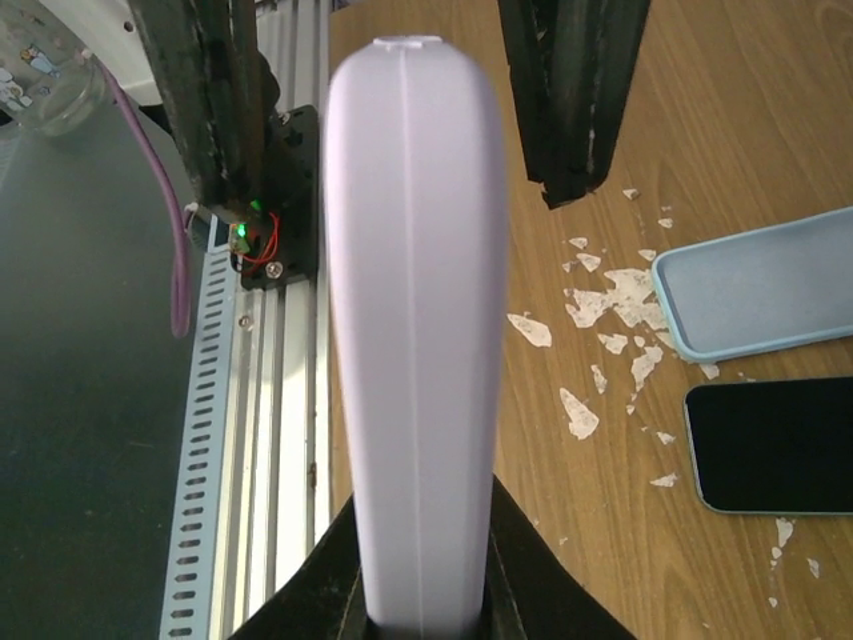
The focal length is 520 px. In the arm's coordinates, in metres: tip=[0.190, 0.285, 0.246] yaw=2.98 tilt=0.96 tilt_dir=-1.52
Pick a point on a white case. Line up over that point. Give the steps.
White case: at (413, 152)
Where the gripper would land: (553, 556)
Gap right in the image ~ 0.021 m, ignoring height (the point only appears left of the landing spot because of the viewpoint)
Gap up in the image ~ 0.013 m
Image right, in the arm's axes = (cos(yaw), sin(yaw)) = (cos(2.98), sin(2.98)) = (-0.987, 0.161)
Image up, in the arm's axes = (-sin(yaw), cos(yaw)) = (-0.161, -0.987)
Move = gap right * image right + gap up * image up = 0.021 * (-0.987, 0.161) + 0.013 * (-0.161, -0.987) = (-0.023, -0.009) m
Goal = tip + move = (0.190, 0.285) + (-0.023, -0.009) = (0.167, 0.276) m
Length of the move = sqrt((-0.023)**2 + (-0.009)**2) = 0.025 m
Lined up already (within 0.02 m)? 0.025 >= 0.02, so no
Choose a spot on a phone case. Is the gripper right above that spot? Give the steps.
Phone case: at (765, 290)
Where the gripper would land: (553, 556)
Gap right in the image ~ 0.143 m
Gap up in the image ~ 0.143 m
Image right, in the arm's axes = (cos(yaw), sin(yaw)) = (cos(2.98), sin(2.98)) = (-0.987, 0.161)
Image up, in the arm's axes = (-sin(yaw), cos(yaw)) = (-0.161, -0.987)
Move = gap right * image right + gap up * image up = 0.143 * (-0.987, 0.161) + 0.143 * (-0.161, -0.987) = (-0.164, -0.118) m
Goal = tip + move = (0.190, 0.285) + (-0.164, -0.118) = (0.026, 0.167) m
Length of the move = sqrt((-0.164)**2 + (-0.118)**2) = 0.202 m
Lined up (within 0.02 m)? 0.202 >= 0.02, so no
